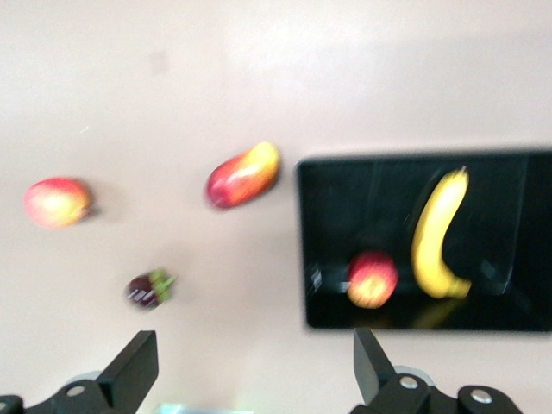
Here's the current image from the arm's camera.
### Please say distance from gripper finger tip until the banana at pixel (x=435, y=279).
406 mm

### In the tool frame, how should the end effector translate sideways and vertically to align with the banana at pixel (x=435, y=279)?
right 241 mm / down 67 mm

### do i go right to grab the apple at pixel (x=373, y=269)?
yep

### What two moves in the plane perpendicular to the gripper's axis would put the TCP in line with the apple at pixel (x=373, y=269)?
right 142 mm / down 47 mm

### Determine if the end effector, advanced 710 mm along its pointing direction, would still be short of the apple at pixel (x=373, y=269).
nope

